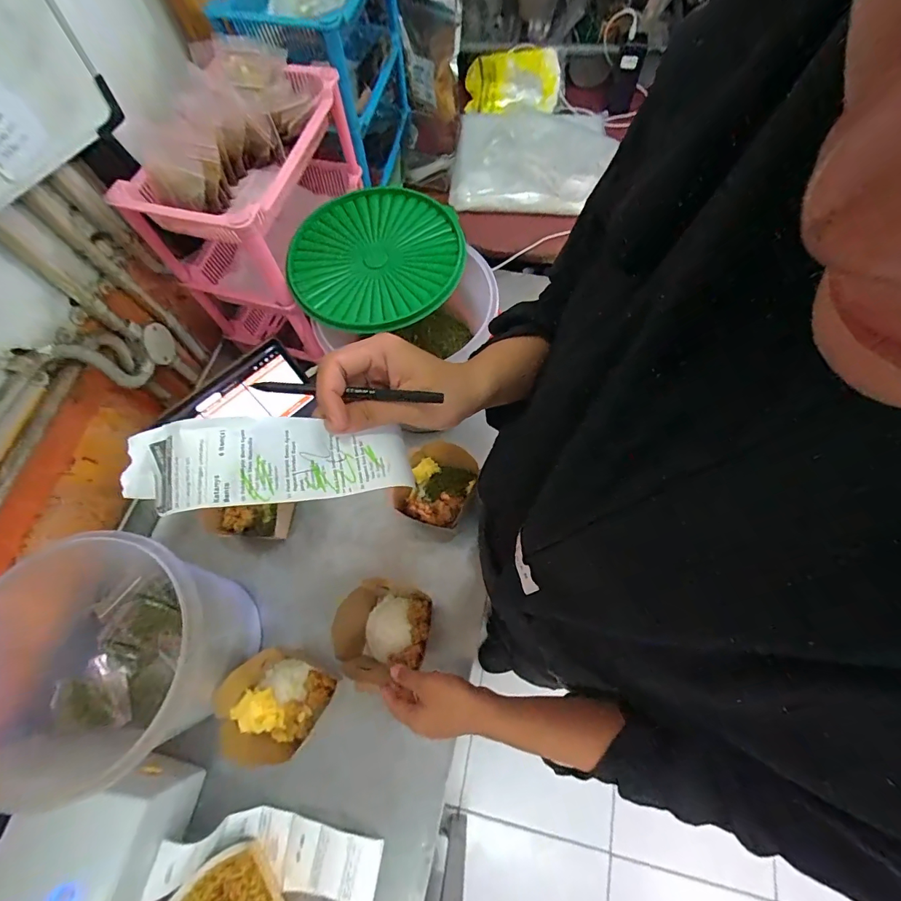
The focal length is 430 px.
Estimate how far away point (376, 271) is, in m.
0.587
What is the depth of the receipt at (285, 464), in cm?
27.7
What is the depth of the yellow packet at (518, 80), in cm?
100.8
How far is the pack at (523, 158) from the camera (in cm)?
92.8
